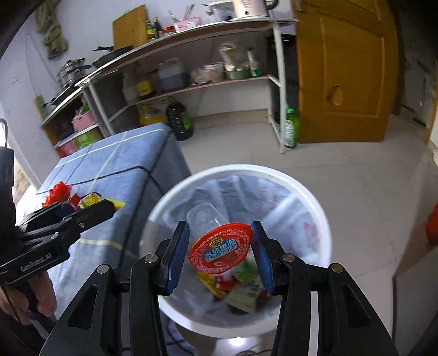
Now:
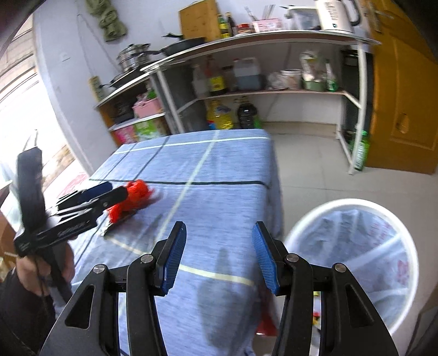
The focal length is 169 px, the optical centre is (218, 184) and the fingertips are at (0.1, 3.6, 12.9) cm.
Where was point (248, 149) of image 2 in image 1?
[142, 142]
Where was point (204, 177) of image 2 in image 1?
[106, 171]
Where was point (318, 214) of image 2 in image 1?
[187, 184]
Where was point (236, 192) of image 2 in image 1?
[121, 178]
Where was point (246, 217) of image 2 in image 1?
[122, 195]
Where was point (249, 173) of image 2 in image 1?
[134, 161]
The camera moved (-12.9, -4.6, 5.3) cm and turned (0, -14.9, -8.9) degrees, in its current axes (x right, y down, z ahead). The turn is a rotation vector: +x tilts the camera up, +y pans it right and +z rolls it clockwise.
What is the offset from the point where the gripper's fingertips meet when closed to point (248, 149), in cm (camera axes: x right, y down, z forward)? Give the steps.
Same point in image 1: (142, 142)
Lens distortion: too large to triangulate
Estimated depth ≈ 35.2 cm
Right of the camera ≈ 6.5 cm
Down from the camera ≈ -7.4 cm
Offset = (right, down, depth) − fingertips = (6.5, -7.4, 35.2) − (0.1, 3.6, 12.9) = (6.4, -11.0, 22.3) cm
Between the fingers? no
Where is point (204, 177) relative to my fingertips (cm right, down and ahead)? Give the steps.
Same point in image 1: (106, 171)
Lens distortion: too large to triangulate
Estimated depth ≈ 32.0 cm
Right of the camera = (x − centre x) × depth / focal length = (204 − 218) × 32.0 / 169 = -2.7 cm
Down from the camera = (y − centre y) × depth / focal length = (177 − 184) × 32.0 / 169 = -1.3 cm
Offset = (right, down, depth) − fingertips = (-2.7, -1.3, 32.0) − (0.1, 3.6, 12.9) = (-2.8, -4.9, 19.1) cm
Between the fingers? no
